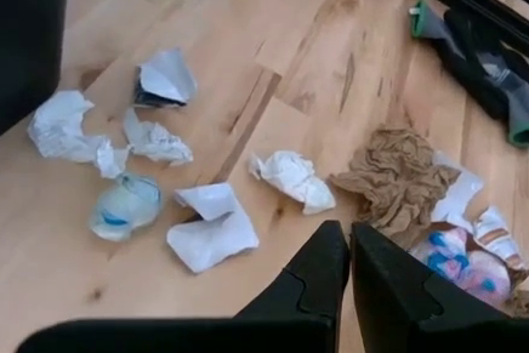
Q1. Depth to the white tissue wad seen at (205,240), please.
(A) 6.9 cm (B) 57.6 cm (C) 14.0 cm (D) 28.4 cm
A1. (D)

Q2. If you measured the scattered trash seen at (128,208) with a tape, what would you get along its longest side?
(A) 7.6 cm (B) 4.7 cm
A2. (B)

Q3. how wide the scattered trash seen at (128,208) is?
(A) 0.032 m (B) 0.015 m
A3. (A)

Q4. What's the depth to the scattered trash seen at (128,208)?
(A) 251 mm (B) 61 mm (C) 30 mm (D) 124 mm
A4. (A)

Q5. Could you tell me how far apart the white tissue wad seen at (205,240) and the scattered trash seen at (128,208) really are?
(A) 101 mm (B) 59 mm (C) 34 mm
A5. (B)

